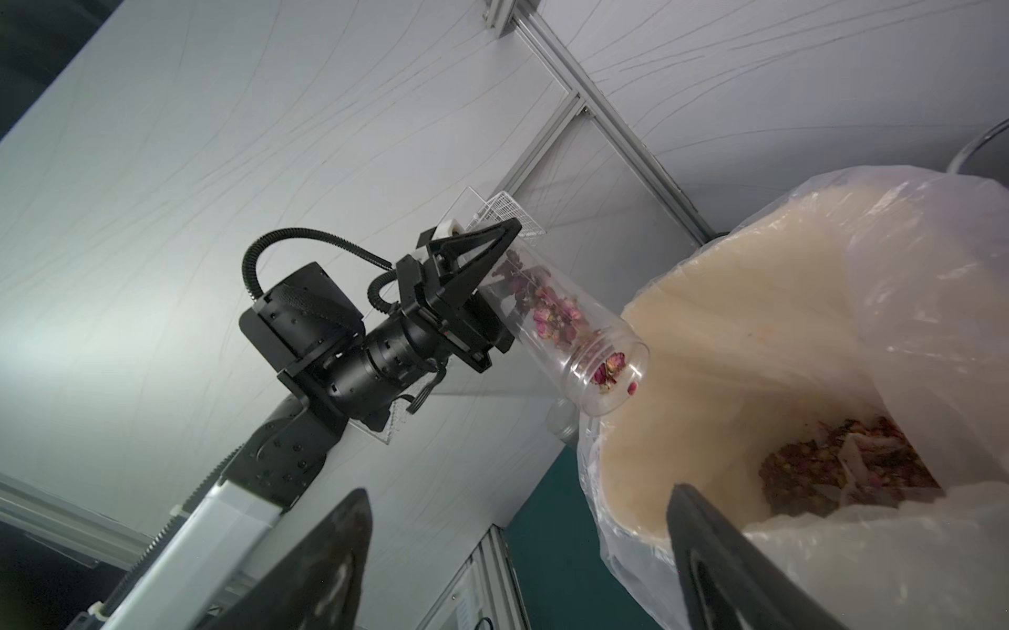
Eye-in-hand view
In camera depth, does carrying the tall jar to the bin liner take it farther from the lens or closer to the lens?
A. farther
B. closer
B.
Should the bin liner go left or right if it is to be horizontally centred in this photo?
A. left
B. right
A.
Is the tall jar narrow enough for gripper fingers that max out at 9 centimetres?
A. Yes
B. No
A.
